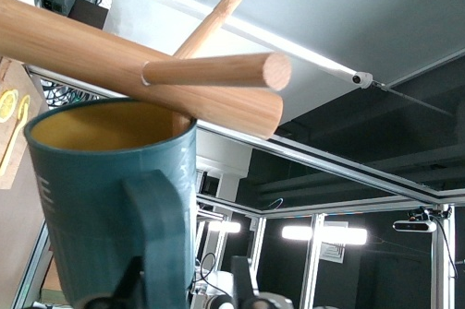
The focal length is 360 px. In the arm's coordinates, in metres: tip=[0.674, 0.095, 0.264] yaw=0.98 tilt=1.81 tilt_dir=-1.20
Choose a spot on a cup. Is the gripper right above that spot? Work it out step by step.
Cup: pixel (113, 160)
Going straight down, the gripper lands at: (88, 256)
Gap right in the image ≈ 0.041 m
Gap up in the image ≈ -0.020 m (as if seen from straight overhead; perspective puts the point's pixel above the landing spot)
Image right, in the arm's axes = (cos(yaw), sin(yaw)) = (cos(0.98), sin(0.98)) = (0.557, 0.830)
Image up, in the arm's axes = (-sin(yaw), cos(yaw)) = (-0.830, 0.557)
Move = gap right * image right + gap up * image up = 0.041 * (0.557, 0.830) + (-0.020) * (-0.830, 0.557) = (0.039, 0.023) m
Goal = tip + move = (0.674, 0.095) + (0.039, 0.023) = (0.713, 0.118) m
Distance to move = sqrt(0.039^2 + 0.023^2) = 0.045 m
Lined up (within 0.02 m)? 0.045 >= 0.02, so no
